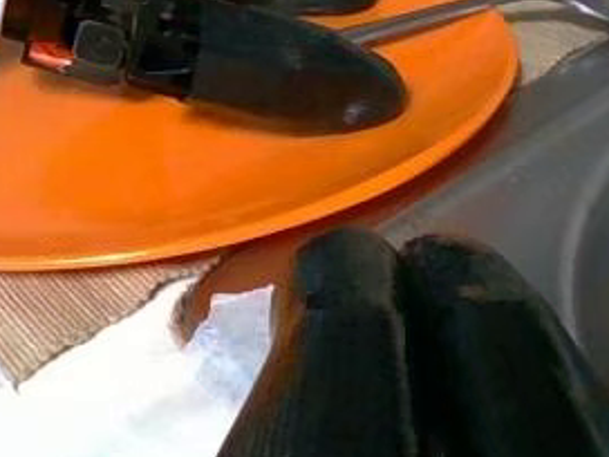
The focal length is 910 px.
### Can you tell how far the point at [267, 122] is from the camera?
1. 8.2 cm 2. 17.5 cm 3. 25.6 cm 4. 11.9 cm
3

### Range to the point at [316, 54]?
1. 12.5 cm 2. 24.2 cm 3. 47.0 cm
2

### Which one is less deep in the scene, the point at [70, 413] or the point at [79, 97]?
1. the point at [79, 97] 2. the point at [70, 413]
2

